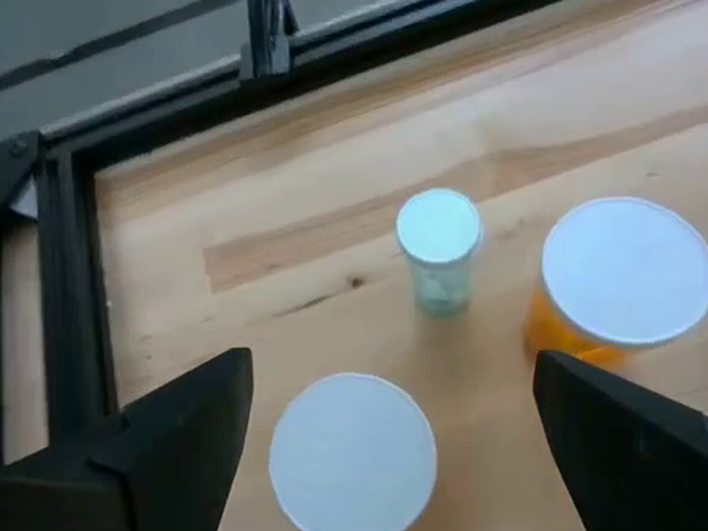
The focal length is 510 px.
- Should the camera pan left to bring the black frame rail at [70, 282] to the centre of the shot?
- Yes
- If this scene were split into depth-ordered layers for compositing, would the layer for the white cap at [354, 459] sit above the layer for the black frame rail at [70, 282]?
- Yes
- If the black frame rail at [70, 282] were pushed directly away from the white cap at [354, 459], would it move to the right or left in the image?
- Left
